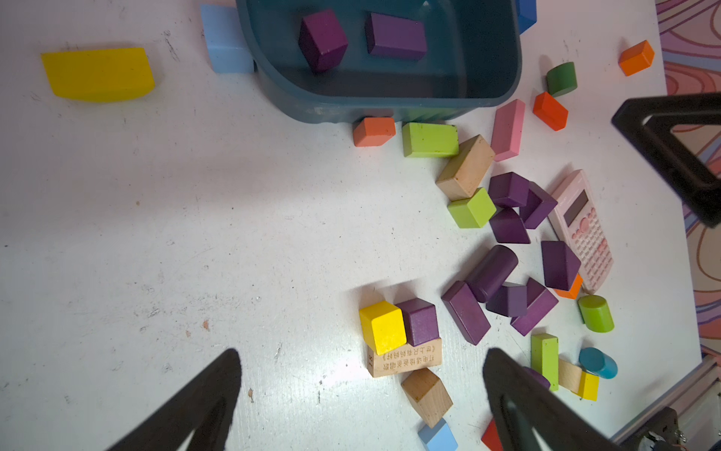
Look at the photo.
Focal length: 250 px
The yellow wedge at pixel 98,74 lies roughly twenty-three centimetres from the fingertips.
